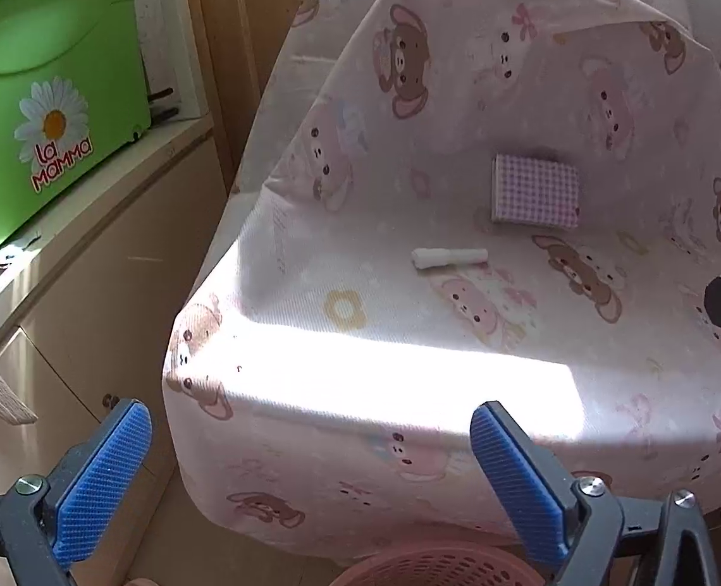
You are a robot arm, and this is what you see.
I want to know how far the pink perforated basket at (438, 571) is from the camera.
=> Roughly 0.340 meters.
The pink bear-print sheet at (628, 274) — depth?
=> Roughly 0.257 meters.
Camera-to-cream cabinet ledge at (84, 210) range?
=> Roughly 0.317 meters.
